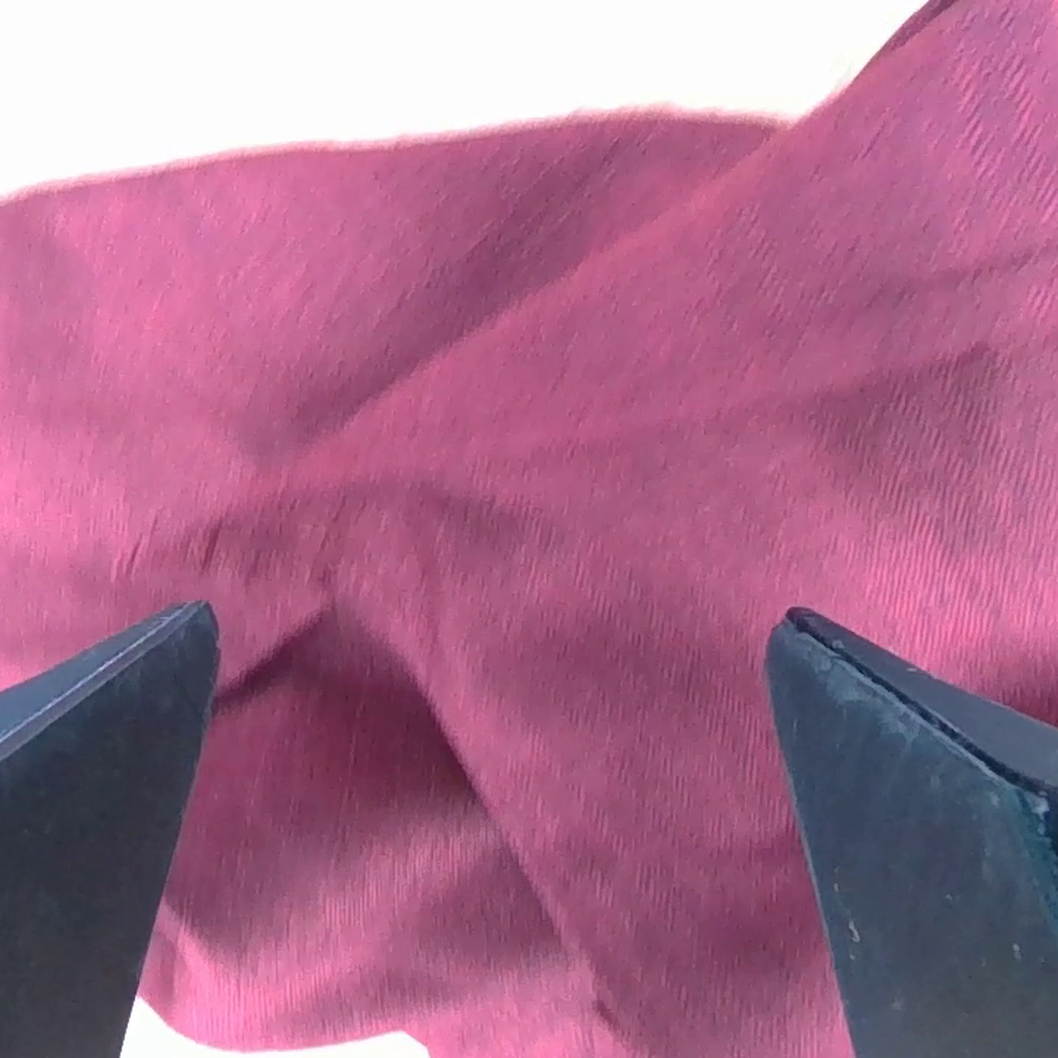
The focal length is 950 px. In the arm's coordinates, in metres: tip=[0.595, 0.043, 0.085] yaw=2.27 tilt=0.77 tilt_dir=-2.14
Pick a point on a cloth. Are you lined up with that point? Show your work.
Cloth: at (542, 394)
Where the gripper would land if lowered vertically: (542, 583)
Error right in the picture ≈ 0.000 m
Error up in the picture ≈ 0.037 m
Picture right, in the arm's axes = (cos(yaw), sin(yaw)) = (cos(2.27), sin(2.27)) = (-0.644, 0.765)
Picture up, in the arm's axes = (-sin(yaw), cos(yaw)) = (-0.765, -0.644)
Move = error right × picture right + error up × picture up = 0.000 × (-0.644, 0.765) + 0.037 × (-0.765, -0.644) = (-0.028, -0.024) m
Goal = tip + move = (0.595, 0.043) + (-0.028, -0.024) = (0.567, 0.019) m
Distance to move = √((-0.028)² + (-0.024)²) = 0.037 m
Lined up (within 0.02 m)? 0.037 ≥ 0.02, so no
